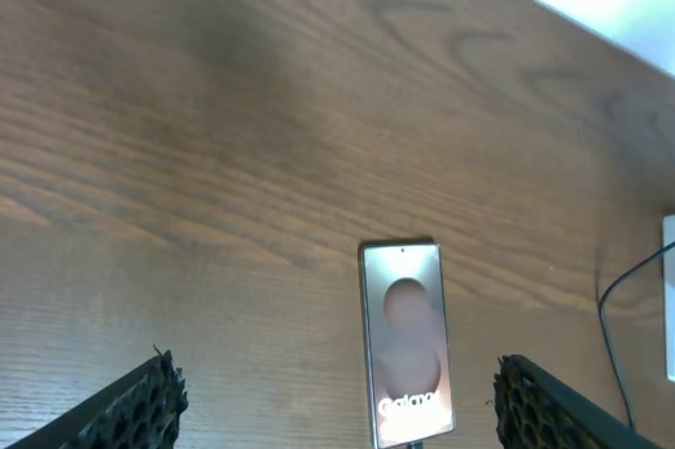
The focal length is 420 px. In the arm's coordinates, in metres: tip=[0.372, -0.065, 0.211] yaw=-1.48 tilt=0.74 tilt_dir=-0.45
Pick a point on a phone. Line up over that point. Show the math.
Phone: pixel (402, 286)
Going straight down, the gripper lands at: (192, 326)
Error right in the picture ≈ 0.164 m
Error up in the picture ≈ 0.031 m
Picture right, in the arm's axes = (cos(yaw), sin(yaw)) = (cos(-1.48), sin(-1.48)) = (0.091, -0.996)
Picture up, in the arm's axes = (-sin(yaw), cos(yaw)) = (0.996, 0.091)
Move = error right · picture right + error up · picture up = 0.164 · (0.091, -0.996) + 0.031 · (0.996, 0.091) = (0.046, -0.161) m
Target = tip + move = (0.372, -0.065) + (0.046, -0.161) = (0.418, -0.226) m
Distance to move = √(0.046² + (-0.161)²) = 0.167 m
Lined up to begin with (within 0.02 m)? 0.167 ≥ 0.02, so no
